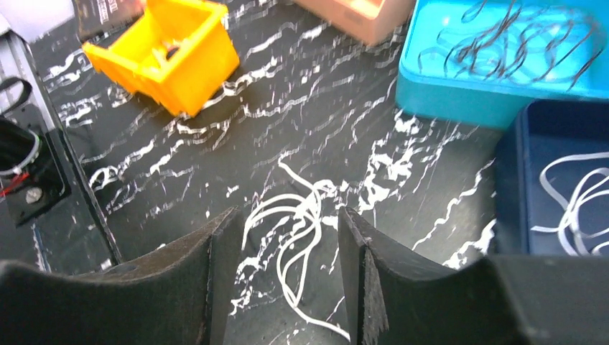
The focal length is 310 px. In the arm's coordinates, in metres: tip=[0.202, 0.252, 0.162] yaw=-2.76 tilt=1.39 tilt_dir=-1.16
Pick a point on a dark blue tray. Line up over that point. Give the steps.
Dark blue tray: at (559, 129)
Spot straight below the gripper: (327, 275)
Gap right in the image ~ 0.222 m
Gap up in the image ~ 0.115 m
Image right, in the arm's axes = (cos(yaw), sin(yaw)) = (cos(-2.76), sin(-2.76)) = (-0.928, -0.372)
Image up, in the arm's axes = (-sin(yaw), cos(yaw)) = (0.372, -0.928)
Move = gap right * image right + gap up * image up = 0.222 * (-0.928, -0.372) + 0.115 * (0.372, -0.928) = (-0.163, -0.189) m
Goal = tip + move = (0.202, 0.252) + (-0.163, -0.189) = (0.039, 0.063) m
Length of the move = sqrt((-0.163)**2 + (-0.189)**2) = 0.250 m
Lined up already (within 0.02 m)? 0.250 >= 0.02, so no
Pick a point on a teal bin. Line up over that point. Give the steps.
Teal bin: at (447, 93)
Spot straight below the gripper: (327, 275)
Gap right in the image ~ 0.128 m
Gap up in the image ~ 0.152 m
Image right, in the arm's axes = (cos(yaw), sin(yaw)) = (cos(-2.76), sin(-2.76)) = (-0.928, -0.372)
Image up, in the arm's axes = (-sin(yaw), cos(yaw)) = (0.372, -0.928)
Move = gap right * image right + gap up * image up = 0.128 * (-0.928, -0.372) + 0.152 * (0.372, -0.928) = (-0.062, -0.189) m
Goal = tip + move = (0.202, 0.252) + (-0.062, -0.189) = (0.140, 0.063) m
Length of the move = sqrt((-0.062)**2 + (-0.189)**2) = 0.199 m
Lined up already (within 0.02 m)? 0.199 >= 0.02, so no
